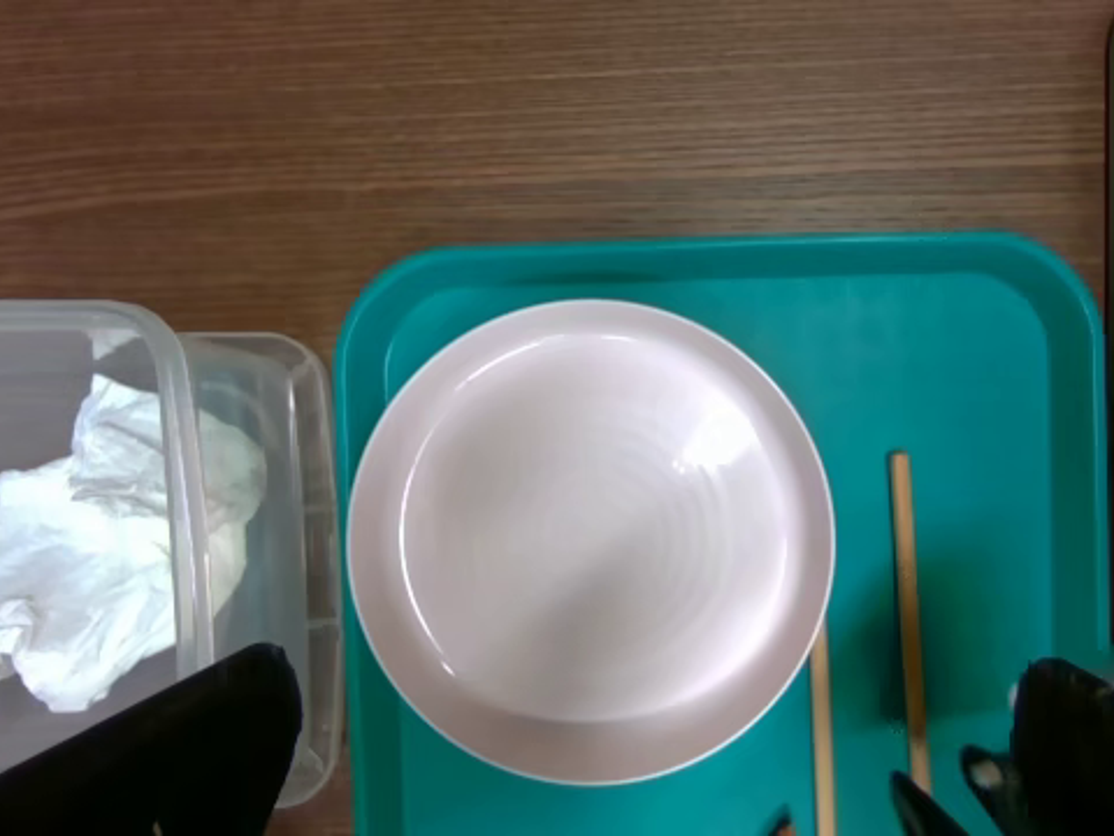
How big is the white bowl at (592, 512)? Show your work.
True span ≈ 18.7 cm
Opposite edges: (590, 300), (590, 783)
Apparent span = 783 - 300 = 483 px
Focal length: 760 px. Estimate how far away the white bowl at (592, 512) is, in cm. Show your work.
Distance from the camera = focal length × true span / apparent span = 760 × 18.7 / 483 = 29.4 cm
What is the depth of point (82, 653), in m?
0.266
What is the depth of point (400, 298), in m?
0.296
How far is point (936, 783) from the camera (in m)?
0.312
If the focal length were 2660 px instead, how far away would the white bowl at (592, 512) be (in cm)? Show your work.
Distance from the camera = focal length × true span / apparent span = 2660 × 18.7 / 483 = 103.0 cm
